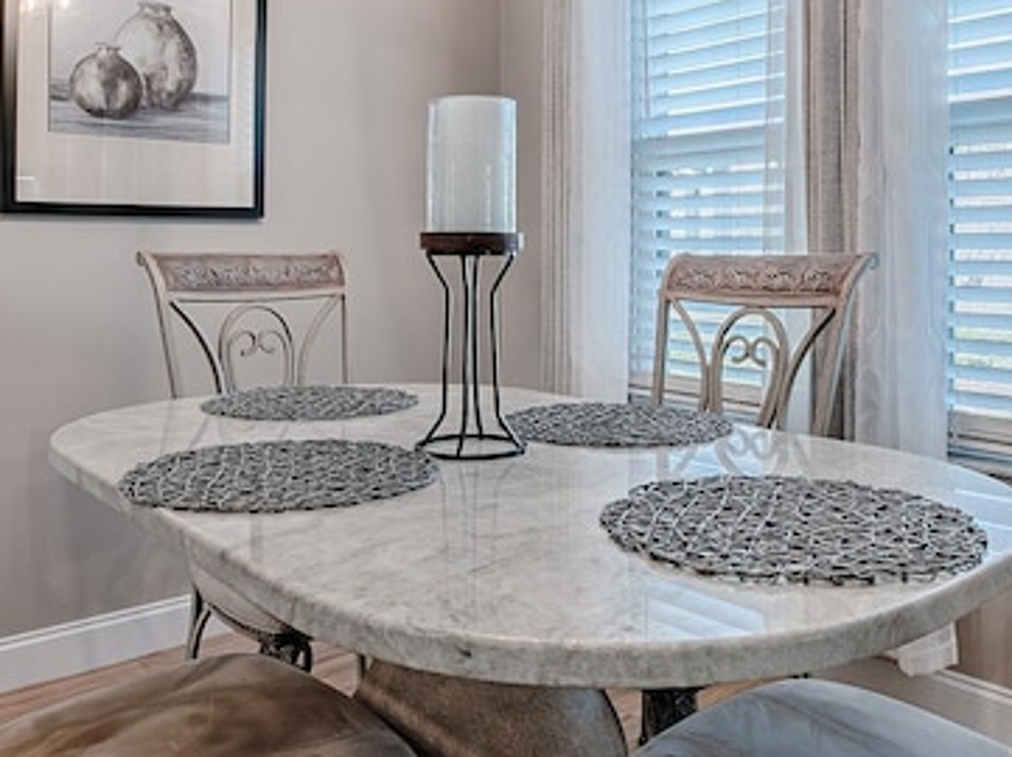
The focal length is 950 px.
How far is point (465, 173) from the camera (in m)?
1.259
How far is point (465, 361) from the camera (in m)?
1.396
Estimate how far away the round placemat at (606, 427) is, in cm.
156.9
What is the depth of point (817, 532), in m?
0.971
